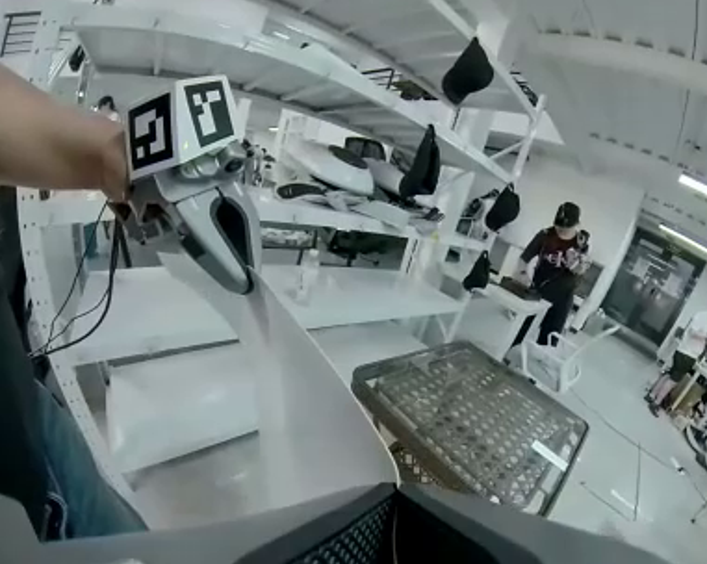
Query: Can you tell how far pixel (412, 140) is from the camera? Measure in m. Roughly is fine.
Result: The camera is 1.35 m from pixel (412, 140).
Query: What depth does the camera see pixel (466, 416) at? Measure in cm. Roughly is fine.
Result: Pixel (466, 416) sits about 67 cm away.
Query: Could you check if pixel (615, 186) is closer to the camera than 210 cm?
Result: nope
